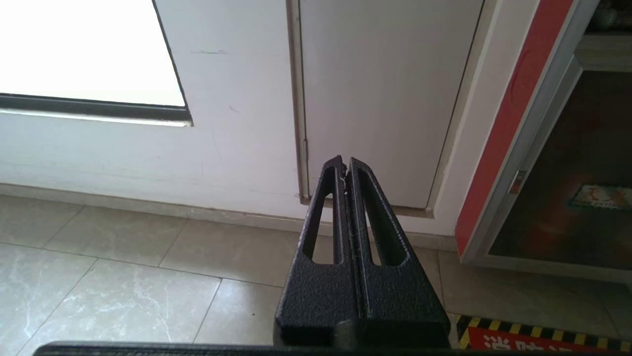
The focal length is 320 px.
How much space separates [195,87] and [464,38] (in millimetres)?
874

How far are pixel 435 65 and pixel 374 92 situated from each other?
0.197 m

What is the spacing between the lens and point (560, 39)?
27.16 inches

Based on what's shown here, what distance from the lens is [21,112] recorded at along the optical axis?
4.499 ft

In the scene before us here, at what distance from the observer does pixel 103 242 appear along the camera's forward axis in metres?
1.516

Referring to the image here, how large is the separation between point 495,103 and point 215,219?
1.275m

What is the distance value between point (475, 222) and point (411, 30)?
0.648 m

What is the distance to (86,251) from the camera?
148.0cm

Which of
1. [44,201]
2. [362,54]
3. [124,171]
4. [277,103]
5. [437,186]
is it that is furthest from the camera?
[44,201]

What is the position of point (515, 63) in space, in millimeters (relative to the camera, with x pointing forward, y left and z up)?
(896, -549, 331)

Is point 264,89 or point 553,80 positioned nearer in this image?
point 553,80

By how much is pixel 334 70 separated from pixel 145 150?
88.8cm

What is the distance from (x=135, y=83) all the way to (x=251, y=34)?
1.925 ft

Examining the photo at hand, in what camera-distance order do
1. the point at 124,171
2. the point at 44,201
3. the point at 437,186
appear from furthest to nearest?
the point at 44,201
the point at 124,171
the point at 437,186

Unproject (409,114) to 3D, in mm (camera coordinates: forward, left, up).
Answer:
(1087, -306, 227)

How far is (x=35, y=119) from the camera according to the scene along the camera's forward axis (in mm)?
1382

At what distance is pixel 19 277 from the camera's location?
1.386 metres

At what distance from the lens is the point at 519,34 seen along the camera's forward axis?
0.847m

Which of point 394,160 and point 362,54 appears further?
point 394,160

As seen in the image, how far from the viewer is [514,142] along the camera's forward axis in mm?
861

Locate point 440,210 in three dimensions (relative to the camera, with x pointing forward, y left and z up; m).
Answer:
(1.301, -0.492, -0.114)

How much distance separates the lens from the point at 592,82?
723mm

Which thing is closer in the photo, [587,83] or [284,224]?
[587,83]
